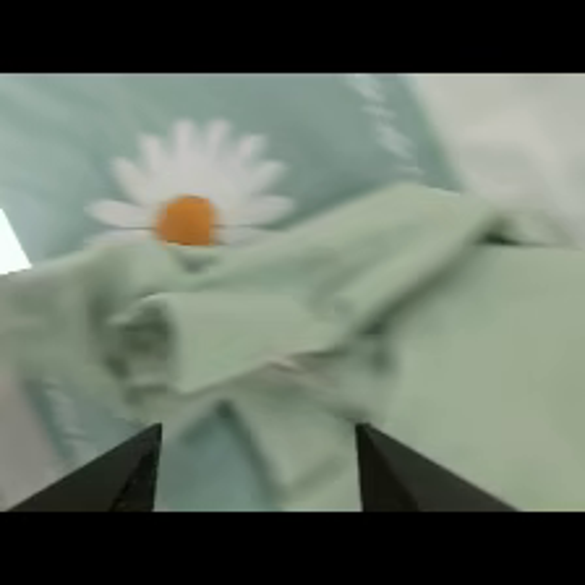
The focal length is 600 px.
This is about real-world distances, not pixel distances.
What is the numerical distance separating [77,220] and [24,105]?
3.04 inches

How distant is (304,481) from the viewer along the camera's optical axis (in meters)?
0.34

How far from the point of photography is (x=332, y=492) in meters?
0.34

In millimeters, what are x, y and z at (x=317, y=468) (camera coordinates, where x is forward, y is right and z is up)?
(336, 36, -81)

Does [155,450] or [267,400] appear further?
[267,400]

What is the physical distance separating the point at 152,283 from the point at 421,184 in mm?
156

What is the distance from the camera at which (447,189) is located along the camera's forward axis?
32.4 centimetres

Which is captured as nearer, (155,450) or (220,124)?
(155,450)

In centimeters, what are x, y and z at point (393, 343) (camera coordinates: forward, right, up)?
(33.8, 7.8, -1.0)

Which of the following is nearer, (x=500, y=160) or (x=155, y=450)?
(x=155, y=450)

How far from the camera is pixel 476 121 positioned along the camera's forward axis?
1.037 ft

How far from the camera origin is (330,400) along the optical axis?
0.34m

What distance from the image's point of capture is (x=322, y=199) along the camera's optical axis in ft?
1.09

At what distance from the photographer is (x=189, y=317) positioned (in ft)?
1.04

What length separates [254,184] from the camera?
33.6cm

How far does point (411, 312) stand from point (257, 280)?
0.288 feet

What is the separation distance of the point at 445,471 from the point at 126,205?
10.18 inches

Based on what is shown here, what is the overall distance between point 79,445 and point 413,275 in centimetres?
21.9

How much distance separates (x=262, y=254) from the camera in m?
0.33

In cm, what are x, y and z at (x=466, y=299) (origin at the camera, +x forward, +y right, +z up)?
(33.6, 11.9, 1.5)

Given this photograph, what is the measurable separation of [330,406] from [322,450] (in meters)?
0.03
